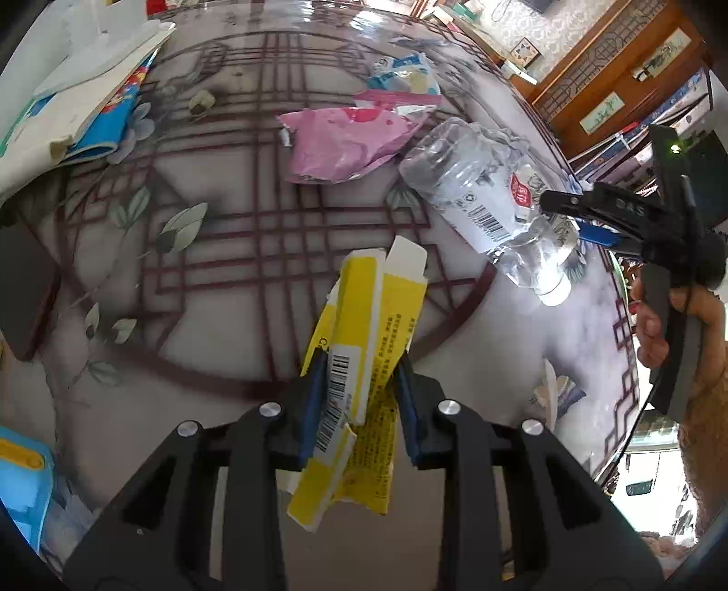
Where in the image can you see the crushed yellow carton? column 360, row 364
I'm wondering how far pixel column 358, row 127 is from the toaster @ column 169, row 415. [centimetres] I can't answer that: there isn't a toaster in the photo.
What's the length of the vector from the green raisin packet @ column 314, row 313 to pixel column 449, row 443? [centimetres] I don't see a green raisin packet.
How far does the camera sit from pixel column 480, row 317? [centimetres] 19.1 cm
